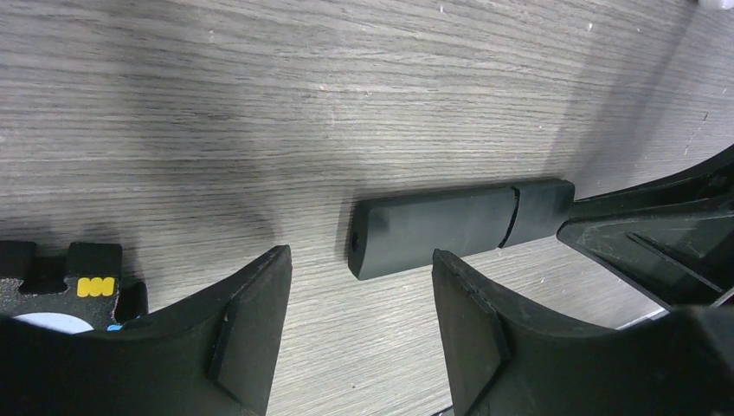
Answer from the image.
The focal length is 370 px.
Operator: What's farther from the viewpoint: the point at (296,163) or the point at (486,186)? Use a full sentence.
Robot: When the point at (296,163) and the point at (486,186) are compared by camera distance, the farther is the point at (486,186).
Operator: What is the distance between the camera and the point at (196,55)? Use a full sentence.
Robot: Along the camera's viewing axis, the point at (196,55) is 10.9 centimeters out.
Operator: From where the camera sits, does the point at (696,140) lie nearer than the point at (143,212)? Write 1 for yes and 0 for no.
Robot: 0
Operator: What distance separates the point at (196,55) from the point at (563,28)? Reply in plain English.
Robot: Straight-line distance, the point at (196,55) to the point at (563,28): 16.5 centimeters.
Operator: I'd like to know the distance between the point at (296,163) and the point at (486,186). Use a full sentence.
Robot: distance from the point at (296,163) to the point at (486,186) is roughly 11.1 centimeters
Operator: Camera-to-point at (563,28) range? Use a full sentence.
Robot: The distance from the camera to the point at (563,28) is 17.7 centimeters.
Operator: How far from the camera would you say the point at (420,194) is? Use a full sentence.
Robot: The point at (420,194) has a depth from the camera of 18.0 centimeters.
